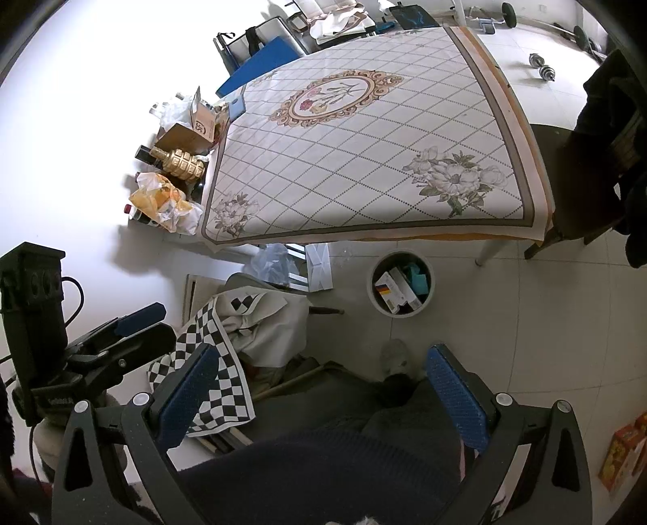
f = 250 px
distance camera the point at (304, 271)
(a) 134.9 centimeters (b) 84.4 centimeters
a
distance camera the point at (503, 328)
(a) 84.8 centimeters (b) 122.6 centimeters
a
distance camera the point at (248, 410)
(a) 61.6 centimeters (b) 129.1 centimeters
a
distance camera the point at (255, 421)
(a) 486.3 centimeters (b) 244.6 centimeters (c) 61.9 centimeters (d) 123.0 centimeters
c
